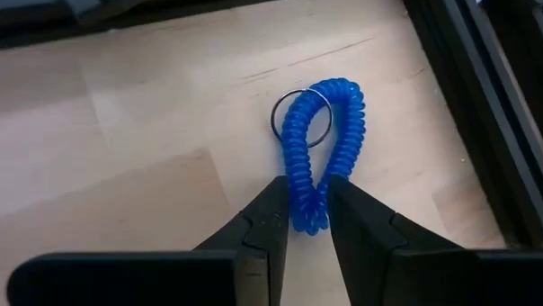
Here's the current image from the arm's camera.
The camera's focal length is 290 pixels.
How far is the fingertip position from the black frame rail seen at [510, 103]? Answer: About 10.0cm from the black frame rail seen at [510, 103].
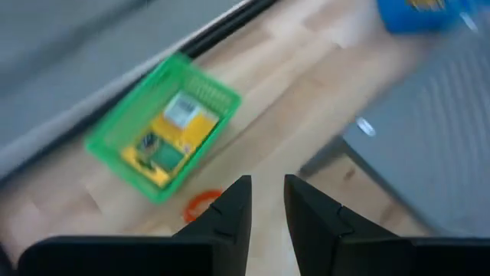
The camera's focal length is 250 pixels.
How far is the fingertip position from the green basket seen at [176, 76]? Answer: About 25.1cm from the green basket seen at [176, 76].
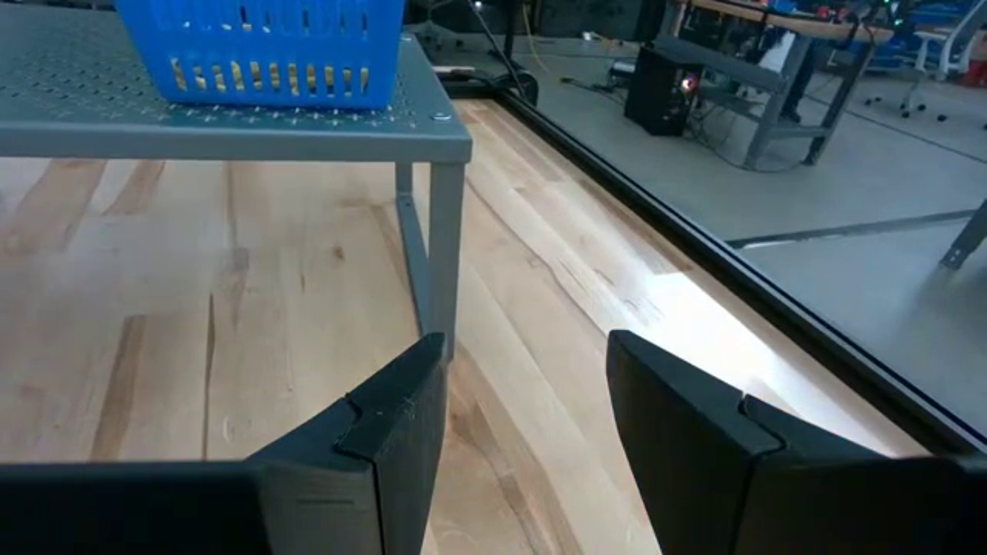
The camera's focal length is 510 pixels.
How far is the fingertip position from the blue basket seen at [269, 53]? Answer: About 17.0cm from the blue basket seen at [269, 53].
